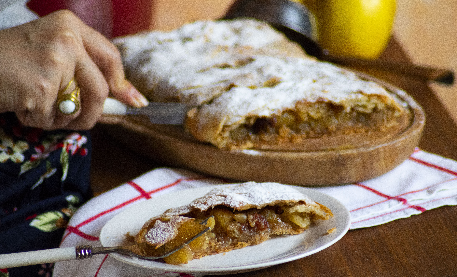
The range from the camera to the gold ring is seventeen inches.
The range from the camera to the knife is twenty inches.
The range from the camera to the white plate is fourteen inches.
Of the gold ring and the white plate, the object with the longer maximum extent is the white plate.
